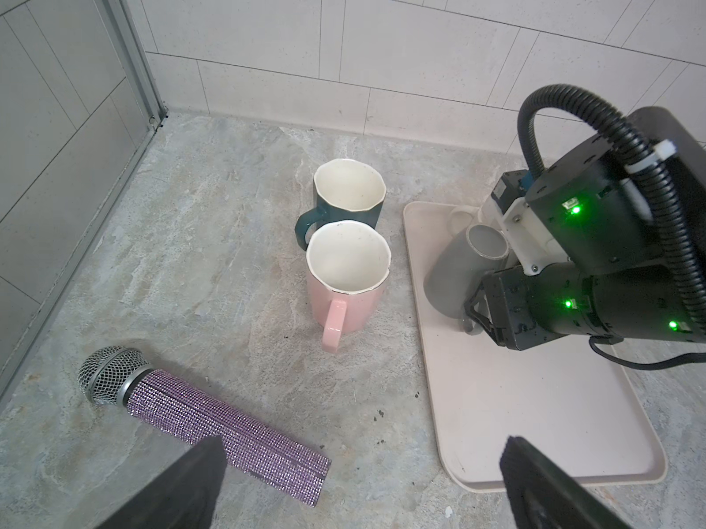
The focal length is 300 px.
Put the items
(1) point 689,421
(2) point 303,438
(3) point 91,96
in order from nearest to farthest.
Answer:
(2) point 303,438 < (1) point 689,421 < (3) point 91,96

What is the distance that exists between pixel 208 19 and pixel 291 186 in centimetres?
27.8

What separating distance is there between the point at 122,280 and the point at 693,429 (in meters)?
0.725

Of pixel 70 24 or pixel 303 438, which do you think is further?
pixel 70 24

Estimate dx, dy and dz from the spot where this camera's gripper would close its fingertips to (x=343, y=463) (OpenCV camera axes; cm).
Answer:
(-1.2, 12.7, 19.0)

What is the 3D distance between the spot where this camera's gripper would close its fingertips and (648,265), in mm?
189

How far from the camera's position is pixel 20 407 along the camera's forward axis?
10.88 inches

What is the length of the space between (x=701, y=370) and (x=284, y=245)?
61.6 cm

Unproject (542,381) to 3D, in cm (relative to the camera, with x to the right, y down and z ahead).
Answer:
(23.7, 13.7, 35.3)

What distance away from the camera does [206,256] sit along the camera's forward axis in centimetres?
39.7

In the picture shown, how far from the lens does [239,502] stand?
0.834 ft

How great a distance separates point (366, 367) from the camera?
33.8 centimetres

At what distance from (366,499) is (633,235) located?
283mm

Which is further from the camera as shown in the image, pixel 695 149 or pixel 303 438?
pixel 303 438

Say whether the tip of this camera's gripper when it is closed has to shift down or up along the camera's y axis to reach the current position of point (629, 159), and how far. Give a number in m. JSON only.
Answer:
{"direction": "up", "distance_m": 0.101}

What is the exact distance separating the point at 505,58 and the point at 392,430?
61.6cm

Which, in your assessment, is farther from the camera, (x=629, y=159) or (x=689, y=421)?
(x=689, y=421)

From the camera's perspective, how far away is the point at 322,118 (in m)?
0.622

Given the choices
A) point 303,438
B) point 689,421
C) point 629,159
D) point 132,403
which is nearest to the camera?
point 629,159

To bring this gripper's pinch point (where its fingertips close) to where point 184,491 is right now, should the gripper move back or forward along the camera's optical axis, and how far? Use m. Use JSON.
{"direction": "back", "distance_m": 0.018}

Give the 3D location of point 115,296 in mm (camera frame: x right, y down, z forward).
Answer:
(-274, 35, 351)

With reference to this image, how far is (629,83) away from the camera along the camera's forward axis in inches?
22.85

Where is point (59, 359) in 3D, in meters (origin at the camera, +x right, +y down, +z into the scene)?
(-0.296, 0.089, 0.304)

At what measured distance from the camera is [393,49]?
536 millimetres

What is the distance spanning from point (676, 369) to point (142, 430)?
0.662 m

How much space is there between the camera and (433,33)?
0.520 meters

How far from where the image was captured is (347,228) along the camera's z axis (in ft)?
1.007
